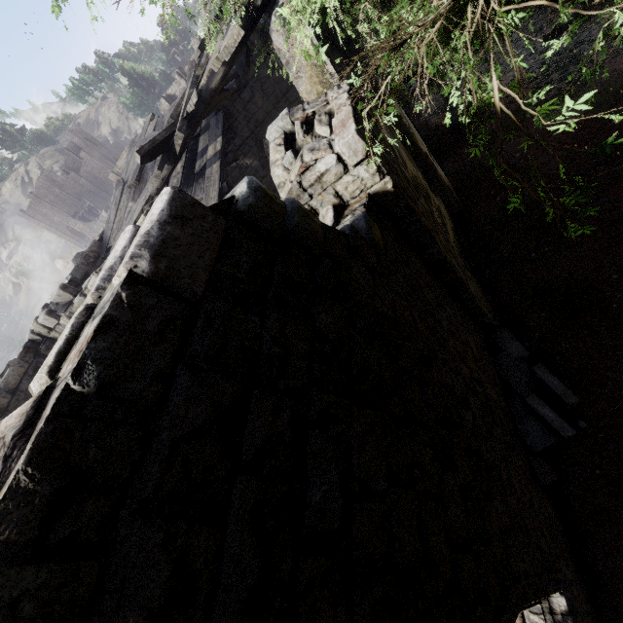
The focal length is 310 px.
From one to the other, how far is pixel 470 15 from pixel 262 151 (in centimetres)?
1312

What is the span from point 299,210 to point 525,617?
18.7 feet

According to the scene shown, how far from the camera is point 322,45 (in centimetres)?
522

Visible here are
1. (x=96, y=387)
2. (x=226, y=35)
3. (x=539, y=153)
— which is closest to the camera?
(x=96, y=387)

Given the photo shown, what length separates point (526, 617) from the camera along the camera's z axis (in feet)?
13.0

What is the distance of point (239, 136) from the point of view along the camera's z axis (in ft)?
43.5

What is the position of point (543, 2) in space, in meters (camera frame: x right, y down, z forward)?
(1.52, -2.03, 2.04)

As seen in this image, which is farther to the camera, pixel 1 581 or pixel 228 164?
pixel 228 164

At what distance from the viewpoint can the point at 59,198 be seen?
6612 cm

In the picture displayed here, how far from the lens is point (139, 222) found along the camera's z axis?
5832mm

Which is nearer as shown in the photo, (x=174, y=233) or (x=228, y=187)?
(x=174, y=233)

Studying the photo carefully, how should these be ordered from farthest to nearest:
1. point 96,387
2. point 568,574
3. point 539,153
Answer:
point 539,153 > point 568,574 > point 96,387

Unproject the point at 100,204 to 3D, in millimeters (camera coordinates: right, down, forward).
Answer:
(-42475, -21483, 62781)

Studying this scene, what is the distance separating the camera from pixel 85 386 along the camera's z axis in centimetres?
110

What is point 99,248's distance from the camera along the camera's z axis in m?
11.0

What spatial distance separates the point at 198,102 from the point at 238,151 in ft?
23.9

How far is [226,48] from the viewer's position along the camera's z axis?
5.38m

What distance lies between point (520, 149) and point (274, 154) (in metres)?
9.98

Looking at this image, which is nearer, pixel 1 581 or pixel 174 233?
pixel 1 581

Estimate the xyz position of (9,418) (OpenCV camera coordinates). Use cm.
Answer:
(-107, 38, 111)

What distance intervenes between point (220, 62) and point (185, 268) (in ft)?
21.8

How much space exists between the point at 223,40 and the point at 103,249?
8281 millimetres

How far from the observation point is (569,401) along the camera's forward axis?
5.39 m
